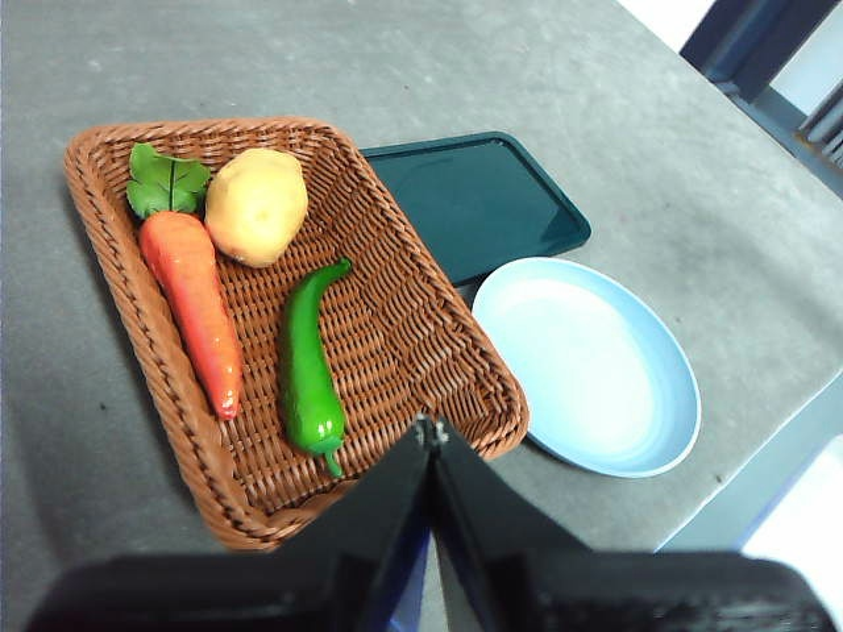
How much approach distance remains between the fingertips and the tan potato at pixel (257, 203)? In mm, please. 264
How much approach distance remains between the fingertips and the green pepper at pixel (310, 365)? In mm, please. 205
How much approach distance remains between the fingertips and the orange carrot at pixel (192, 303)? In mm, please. 213
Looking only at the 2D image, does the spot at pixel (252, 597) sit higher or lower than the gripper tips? Lower
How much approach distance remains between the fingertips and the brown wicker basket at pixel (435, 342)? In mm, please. 255
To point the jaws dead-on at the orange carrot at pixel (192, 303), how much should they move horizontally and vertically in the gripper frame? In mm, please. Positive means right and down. (-138, 43)
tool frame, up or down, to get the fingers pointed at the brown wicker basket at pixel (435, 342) down
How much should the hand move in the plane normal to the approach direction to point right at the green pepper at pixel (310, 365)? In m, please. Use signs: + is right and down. (-0.07, 0.08)
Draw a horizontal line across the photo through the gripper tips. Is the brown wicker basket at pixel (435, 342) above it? Yep
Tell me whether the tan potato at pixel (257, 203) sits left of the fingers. Yep
